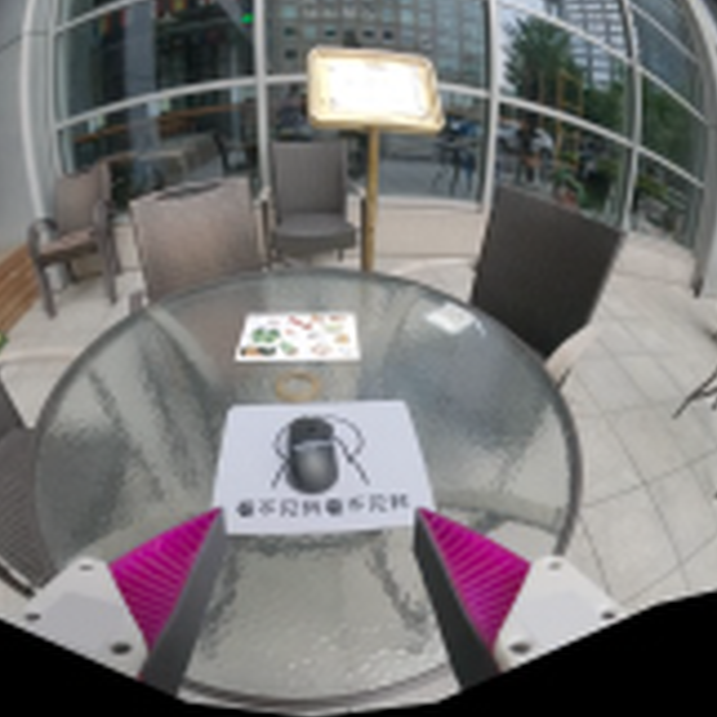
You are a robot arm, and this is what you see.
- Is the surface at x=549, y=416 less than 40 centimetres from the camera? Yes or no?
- No.
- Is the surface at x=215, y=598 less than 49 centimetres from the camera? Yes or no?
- Yes.
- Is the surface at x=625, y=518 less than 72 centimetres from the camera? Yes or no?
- No.
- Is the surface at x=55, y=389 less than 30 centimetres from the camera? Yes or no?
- No.
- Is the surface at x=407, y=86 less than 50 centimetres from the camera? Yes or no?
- No.
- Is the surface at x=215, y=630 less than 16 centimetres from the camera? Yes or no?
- No.
